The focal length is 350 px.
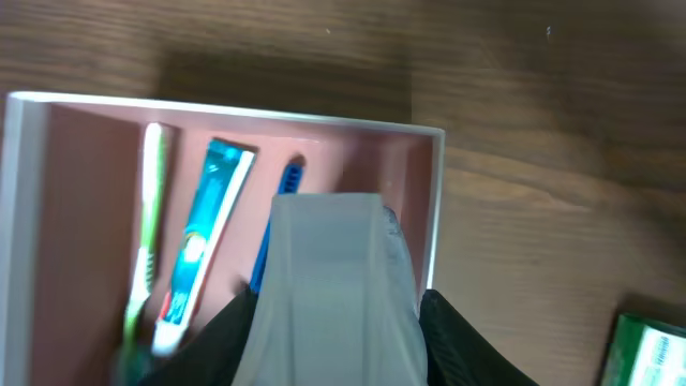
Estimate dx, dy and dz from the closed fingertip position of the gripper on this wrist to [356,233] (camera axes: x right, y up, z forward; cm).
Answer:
(0.5, 2.3, 0.7)

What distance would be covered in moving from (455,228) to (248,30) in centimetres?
19.7

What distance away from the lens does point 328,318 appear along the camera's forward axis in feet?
0.28

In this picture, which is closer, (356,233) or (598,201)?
(356,233)

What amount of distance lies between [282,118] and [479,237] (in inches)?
6.32

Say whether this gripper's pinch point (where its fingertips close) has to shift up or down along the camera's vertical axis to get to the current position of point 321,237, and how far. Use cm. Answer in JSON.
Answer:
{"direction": "up", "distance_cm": 2.2}

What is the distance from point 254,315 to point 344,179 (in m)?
0.16

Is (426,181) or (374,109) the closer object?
(426,181)

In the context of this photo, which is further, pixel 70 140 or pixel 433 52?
pixel 433 52

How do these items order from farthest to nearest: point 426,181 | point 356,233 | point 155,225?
point 155,225
point 426,181
point 356,233

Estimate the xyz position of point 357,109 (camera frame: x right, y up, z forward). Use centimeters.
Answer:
(1.2, 5.6, 23.7)

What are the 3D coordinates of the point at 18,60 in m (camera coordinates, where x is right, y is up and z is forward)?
(-0.227, 0.092, 0.244)

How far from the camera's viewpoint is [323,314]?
0.09m

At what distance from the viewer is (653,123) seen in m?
0.23

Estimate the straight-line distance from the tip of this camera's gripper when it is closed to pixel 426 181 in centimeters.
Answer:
8.9

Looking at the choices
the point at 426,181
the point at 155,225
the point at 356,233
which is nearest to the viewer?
the point at 356,233

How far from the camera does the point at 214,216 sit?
0.22 metres

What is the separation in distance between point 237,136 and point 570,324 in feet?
0.86

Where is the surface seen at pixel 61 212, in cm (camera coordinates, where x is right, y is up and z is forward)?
(-14.1, -1.1, 17.5)

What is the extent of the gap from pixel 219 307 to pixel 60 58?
208mm

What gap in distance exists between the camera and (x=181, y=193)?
23.7 cm

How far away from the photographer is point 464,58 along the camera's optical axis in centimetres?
23.4

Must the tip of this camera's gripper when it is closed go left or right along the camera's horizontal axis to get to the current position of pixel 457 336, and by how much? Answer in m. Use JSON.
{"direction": "right", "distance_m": 0.023}

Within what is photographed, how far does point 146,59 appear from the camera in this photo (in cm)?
24.1

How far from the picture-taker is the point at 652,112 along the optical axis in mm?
230

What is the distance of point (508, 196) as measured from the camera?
0.773ft
